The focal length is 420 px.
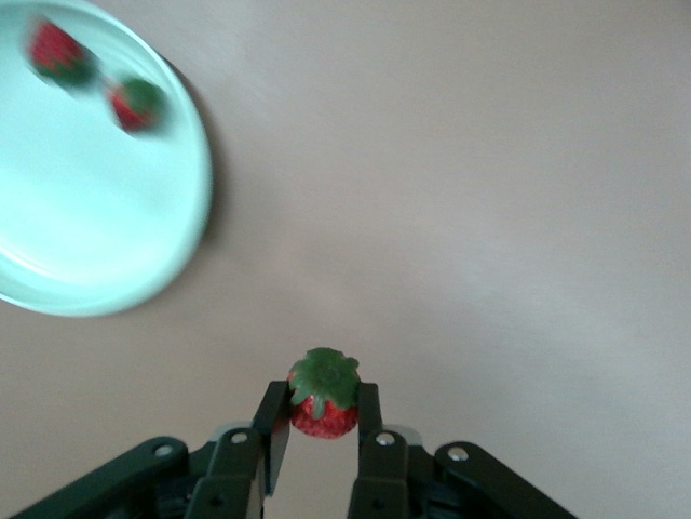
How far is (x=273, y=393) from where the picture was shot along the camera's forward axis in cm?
15.0

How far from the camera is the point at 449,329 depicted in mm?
322

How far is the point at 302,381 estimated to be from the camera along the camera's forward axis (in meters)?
0.152

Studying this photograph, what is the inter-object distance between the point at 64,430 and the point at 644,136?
1.620 feet

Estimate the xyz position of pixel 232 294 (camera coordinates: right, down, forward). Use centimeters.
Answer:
(-8.6, 2.3, 31.1)

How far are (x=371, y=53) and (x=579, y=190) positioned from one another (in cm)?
17.7

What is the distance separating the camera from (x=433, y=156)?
29.3 cm

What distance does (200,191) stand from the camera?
0.888ft

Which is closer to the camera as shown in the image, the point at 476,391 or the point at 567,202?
the point at 567,202

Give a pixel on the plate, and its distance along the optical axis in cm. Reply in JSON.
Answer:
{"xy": [107, 270], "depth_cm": 29.5}

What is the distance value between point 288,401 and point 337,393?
0.064 feet

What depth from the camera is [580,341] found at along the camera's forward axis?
32.8cm

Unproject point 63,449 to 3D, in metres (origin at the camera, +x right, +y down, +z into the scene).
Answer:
(-0.232, 0.150, 0.336)

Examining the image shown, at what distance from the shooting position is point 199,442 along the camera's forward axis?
33.8 centimetres

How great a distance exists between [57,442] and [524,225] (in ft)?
1.324

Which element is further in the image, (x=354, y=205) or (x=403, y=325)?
(x=403, y=325)

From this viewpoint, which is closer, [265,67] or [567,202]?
[265,67]

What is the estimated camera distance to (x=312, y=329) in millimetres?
319
